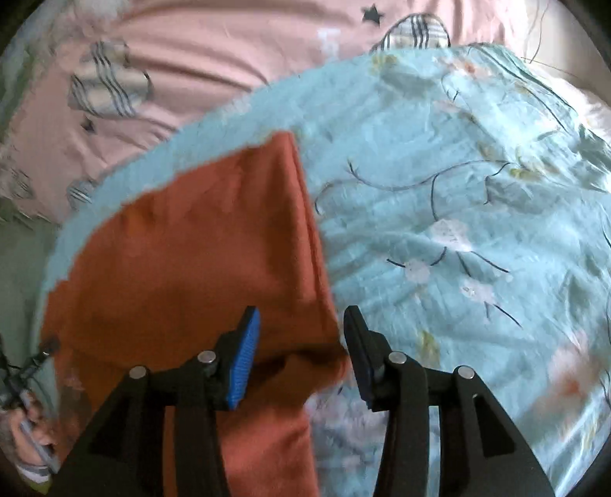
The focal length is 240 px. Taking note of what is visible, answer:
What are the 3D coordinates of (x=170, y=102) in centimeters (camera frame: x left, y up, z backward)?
(23.6, 25.9, -31.6)

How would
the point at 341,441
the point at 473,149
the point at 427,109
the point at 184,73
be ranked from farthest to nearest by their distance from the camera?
the point at 184,73 > the point at 427,109 > the point at 473,149 > the point at 341,441

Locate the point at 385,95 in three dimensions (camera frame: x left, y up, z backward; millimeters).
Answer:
(-98, 186, -237)

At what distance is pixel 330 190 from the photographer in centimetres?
19.8

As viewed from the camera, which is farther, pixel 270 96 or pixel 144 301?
pixel 270 96

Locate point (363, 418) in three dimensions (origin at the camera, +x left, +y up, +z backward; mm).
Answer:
(-32, -90, -101)

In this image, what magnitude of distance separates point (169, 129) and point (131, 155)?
109mm

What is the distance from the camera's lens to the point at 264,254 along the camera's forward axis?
0.589 ft

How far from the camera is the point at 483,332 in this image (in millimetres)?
102

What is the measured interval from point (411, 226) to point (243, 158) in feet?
0.580

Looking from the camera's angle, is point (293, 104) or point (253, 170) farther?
point (293, 104)

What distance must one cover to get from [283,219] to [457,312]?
5.40 inches

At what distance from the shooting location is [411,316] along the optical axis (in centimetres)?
12.5

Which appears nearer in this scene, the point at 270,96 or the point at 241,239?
the point at 241,239

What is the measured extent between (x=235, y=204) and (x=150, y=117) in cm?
31.9

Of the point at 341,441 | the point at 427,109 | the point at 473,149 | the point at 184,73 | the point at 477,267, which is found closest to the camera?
the point at 341,441

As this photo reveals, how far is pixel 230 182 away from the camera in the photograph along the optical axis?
228mm

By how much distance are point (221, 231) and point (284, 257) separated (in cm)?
7.5

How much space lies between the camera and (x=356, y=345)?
89 mm

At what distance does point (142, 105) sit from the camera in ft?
0.981

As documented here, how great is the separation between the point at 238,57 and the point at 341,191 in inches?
12.29

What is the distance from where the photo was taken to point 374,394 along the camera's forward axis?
6.6cm

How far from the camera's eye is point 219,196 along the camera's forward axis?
0.227 metres
